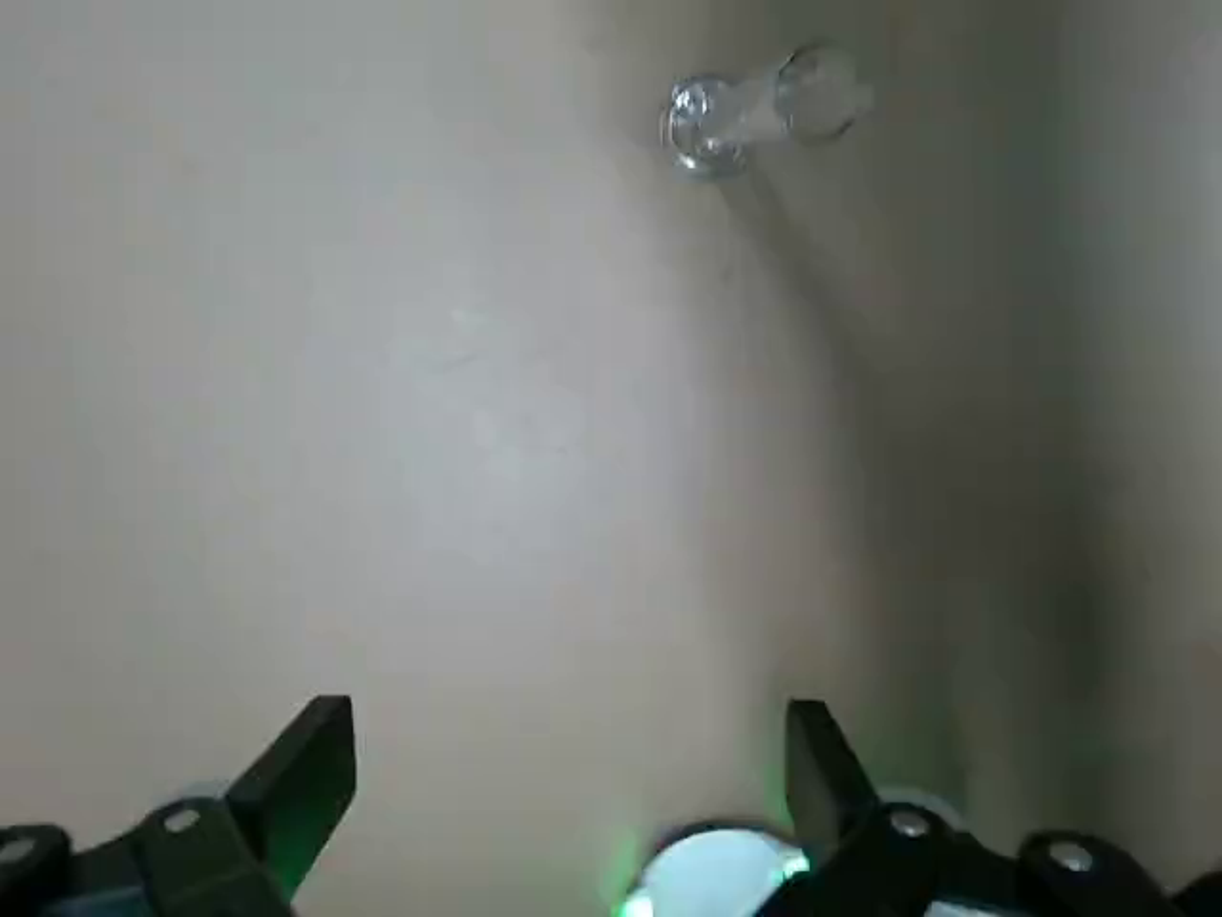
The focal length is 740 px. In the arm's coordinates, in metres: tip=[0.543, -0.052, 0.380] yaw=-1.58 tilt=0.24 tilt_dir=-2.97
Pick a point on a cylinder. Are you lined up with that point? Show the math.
Cylinder: pixel (749, 117)
Where the gripper would land: (586, 348)
Error right in the picture ≈ 0.106 m
Error up in the picture ≈ 0.145 m
Picture right, in the arm's axes = (cos(yaw), sin(yaw)) = (cos(-1.58), sin(-1.58)) = (-0.009, -1.000)
Picture up, in the arm's axes = (-sin(yaw), cos(yaw)) = (1.000, -0.009)
Move = error right × picture right + error up × picture up = 0.106 × (-0.009, -1.000) + 0.145 × (1.000, -0.009) = (0.144, -0.107) m
Target = tip + move = (0.543, -0.052) + (0.144, -0.107) = (0.687, -0.159) m
Distance to move = √(0.144² + (-0.107)²) = 0.179 m
Lined up (within 0.02 m)? 0.179 ≥ 0.02, so no
